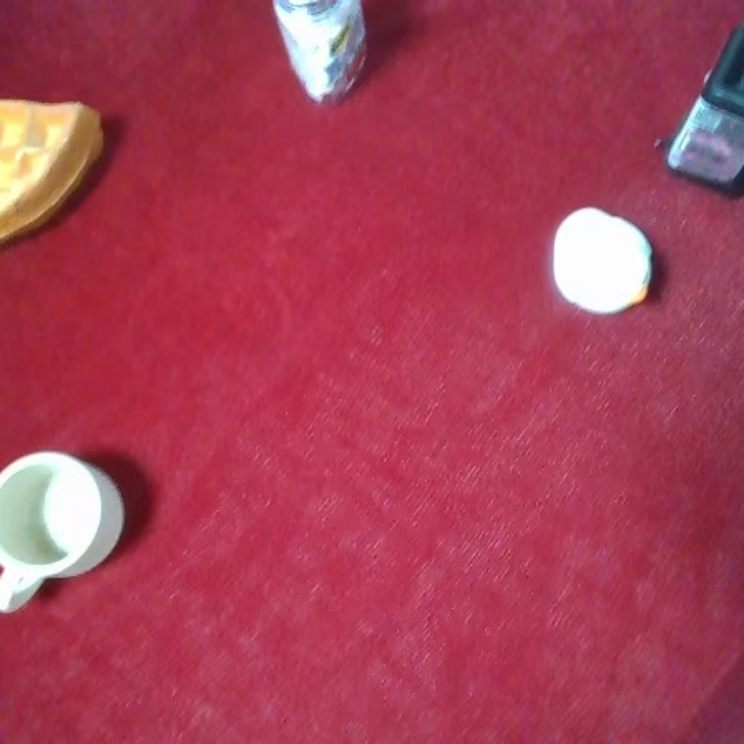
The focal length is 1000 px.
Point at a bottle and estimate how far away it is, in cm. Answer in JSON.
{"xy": [321, 32], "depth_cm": 46.2}
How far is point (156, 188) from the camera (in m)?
0.523
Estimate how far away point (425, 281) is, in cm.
50.1
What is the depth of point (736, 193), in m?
0.490
